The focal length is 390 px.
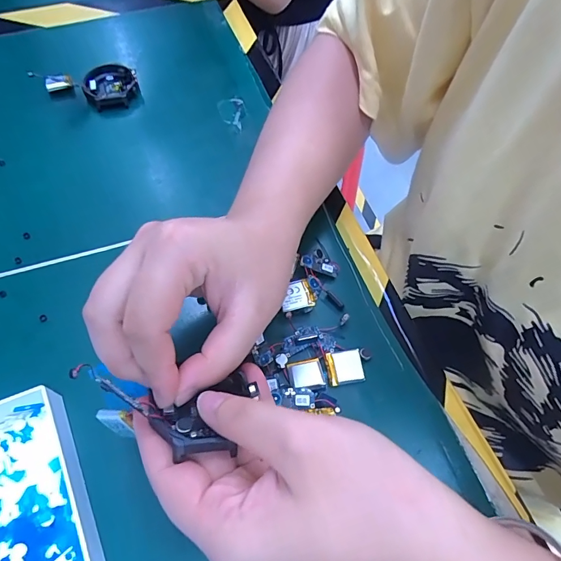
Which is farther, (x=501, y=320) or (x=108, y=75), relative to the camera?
(x=108, y=75)

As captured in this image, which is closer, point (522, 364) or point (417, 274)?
point (522, 364)

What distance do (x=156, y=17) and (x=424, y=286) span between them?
1.351 ft

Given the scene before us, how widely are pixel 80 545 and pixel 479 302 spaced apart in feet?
0.92

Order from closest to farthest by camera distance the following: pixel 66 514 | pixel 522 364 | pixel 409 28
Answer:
pixel 66 514 → pixel 522 364 → pixel 409 28

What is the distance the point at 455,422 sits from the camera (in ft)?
0.81

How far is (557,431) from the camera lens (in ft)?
0.72

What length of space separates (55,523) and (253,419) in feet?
0.47

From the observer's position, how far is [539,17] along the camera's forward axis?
192 millimetres

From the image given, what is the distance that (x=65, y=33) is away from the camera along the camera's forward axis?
42.9cm

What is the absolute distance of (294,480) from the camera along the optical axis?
13.7 centimetres

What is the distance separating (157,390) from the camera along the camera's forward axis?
169mm

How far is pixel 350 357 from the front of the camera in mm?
258

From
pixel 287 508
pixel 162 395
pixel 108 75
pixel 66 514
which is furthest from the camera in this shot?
pixel 108 75

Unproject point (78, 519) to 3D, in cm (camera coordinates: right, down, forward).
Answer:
(-11.3, 13.4, 20.0)

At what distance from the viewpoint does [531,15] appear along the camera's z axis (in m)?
0.19

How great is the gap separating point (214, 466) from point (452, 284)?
19.4 centimetres

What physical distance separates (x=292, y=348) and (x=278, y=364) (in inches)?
0.58

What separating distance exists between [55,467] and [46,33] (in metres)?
0.45

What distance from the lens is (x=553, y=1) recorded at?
0.19m

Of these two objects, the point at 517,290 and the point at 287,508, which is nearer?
the point at 287,508

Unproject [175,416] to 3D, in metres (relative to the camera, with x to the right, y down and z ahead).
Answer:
(-0.050, 0.065, 0.175)

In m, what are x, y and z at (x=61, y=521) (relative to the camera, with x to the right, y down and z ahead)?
(-0.120, 0.133, 0.196)
